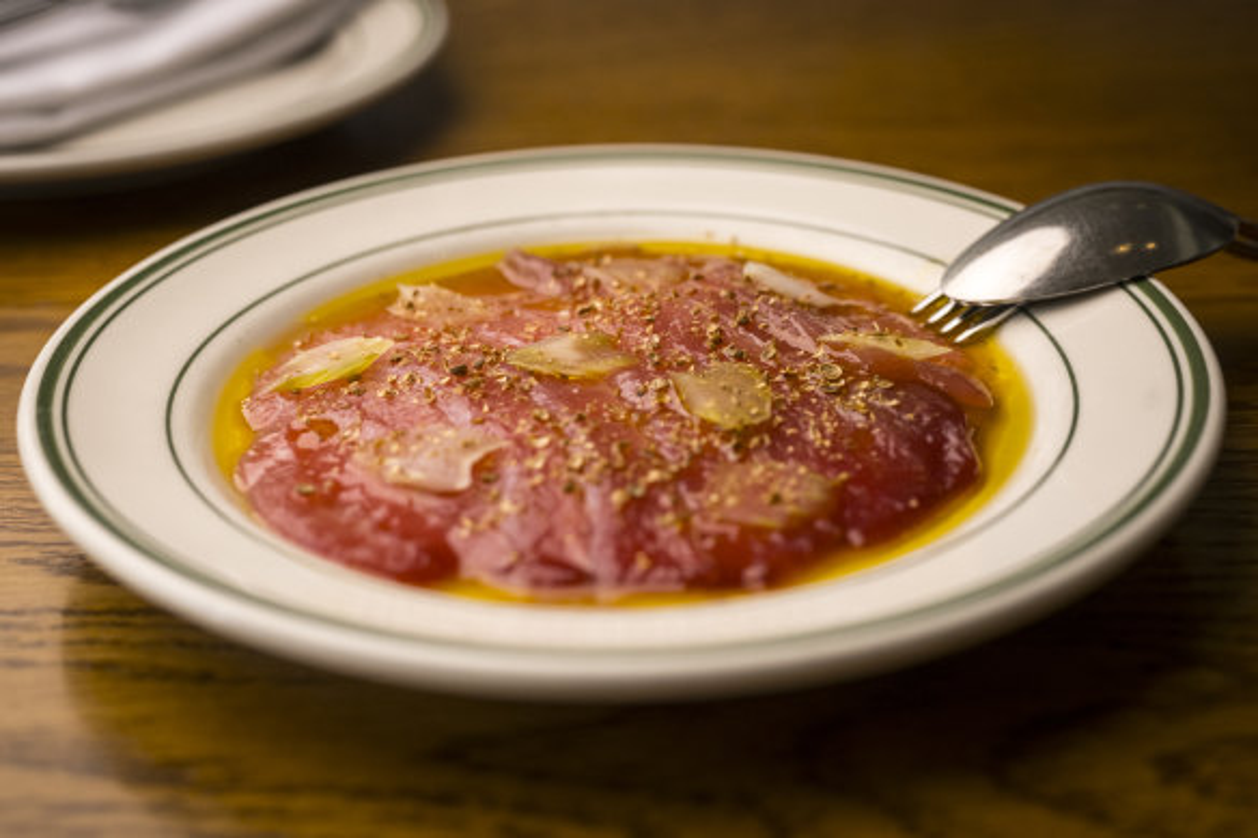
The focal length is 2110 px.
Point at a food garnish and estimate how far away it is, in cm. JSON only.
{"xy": [574, 356], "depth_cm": 43.4}
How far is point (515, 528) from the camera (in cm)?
38.1
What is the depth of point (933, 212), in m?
0.510
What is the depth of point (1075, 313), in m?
0.448
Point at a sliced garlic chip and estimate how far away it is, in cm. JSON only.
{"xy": [429, 457], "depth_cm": 39.8}
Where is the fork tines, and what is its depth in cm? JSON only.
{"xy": [961, 315], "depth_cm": 46.9}
